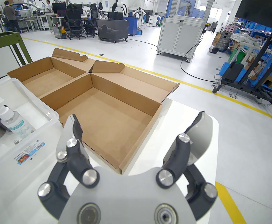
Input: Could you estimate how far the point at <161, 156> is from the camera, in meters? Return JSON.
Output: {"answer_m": 0.273}
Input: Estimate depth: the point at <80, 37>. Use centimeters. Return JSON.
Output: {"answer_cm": 399.6}
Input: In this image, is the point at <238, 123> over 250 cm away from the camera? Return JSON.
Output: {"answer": false}
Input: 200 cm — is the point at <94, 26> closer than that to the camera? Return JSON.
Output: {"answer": false}
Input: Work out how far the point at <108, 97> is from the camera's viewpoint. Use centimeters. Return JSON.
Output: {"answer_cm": 42.3}
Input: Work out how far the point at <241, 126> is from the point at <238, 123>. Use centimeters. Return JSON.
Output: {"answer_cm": 4.9}
